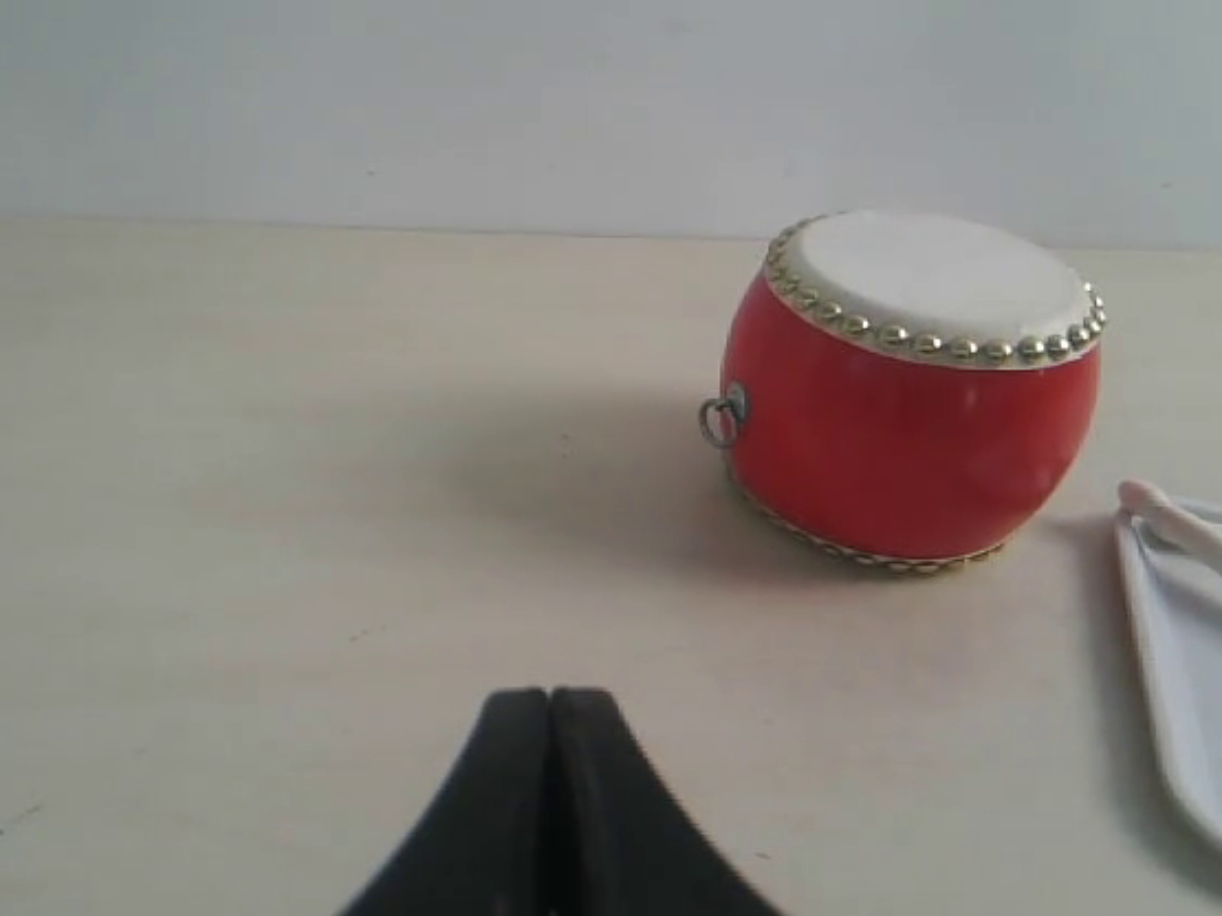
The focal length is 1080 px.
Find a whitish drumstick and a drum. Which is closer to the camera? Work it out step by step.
Whitish drumstick: at (1185, 529), depth ≈ 42.6 cm
Drum: at (901, 412), depth ≈ 37.3 cm
Compare the depths: 37.3 < 42.6
Closer to the camera: drum
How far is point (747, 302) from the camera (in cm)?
42.5
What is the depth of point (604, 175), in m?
0.652
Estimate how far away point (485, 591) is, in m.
0.397
